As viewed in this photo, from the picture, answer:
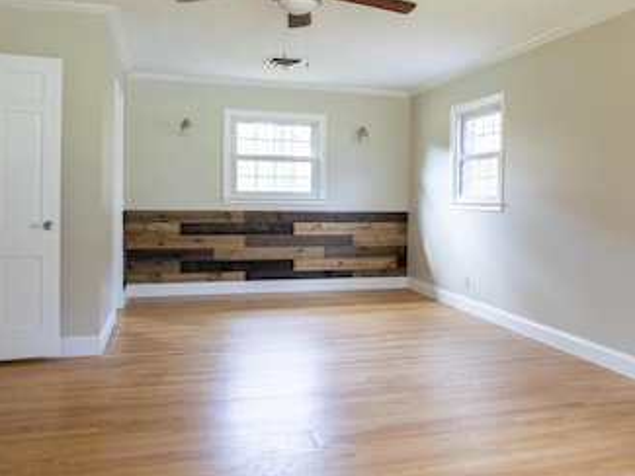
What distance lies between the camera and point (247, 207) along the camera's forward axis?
762 centimetres

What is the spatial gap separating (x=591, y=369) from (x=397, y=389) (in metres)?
1.38

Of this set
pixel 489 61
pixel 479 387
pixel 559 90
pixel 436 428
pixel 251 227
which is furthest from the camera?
pixel 251 227

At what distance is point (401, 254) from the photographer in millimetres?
7928

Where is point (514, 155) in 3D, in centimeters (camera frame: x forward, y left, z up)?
(528, -170, 71)

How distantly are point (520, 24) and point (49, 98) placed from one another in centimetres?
328

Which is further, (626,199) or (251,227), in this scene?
(251,227)

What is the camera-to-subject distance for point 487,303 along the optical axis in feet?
19.3

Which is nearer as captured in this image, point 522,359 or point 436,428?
point 436,428

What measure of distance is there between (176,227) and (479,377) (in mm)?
4393

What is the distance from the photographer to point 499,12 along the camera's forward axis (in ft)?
13.8

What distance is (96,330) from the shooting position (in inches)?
191

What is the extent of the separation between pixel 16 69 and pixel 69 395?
6.96 feet

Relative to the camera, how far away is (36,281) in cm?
461

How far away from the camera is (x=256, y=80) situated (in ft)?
24.2

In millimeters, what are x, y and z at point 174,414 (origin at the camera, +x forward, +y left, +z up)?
(3530, 715, -914)

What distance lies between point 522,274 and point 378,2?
281cm

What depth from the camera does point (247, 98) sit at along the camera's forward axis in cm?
752

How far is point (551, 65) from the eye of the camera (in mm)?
4698

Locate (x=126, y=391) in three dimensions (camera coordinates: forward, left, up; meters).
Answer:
(3.98, 1.08, -0.88)

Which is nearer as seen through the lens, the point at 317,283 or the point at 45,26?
the point at 45,26

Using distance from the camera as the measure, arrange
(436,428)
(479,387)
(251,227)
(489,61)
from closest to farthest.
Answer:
(436,428), (479,387), (489,61), (251,227)

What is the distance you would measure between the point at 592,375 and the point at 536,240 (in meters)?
1.33
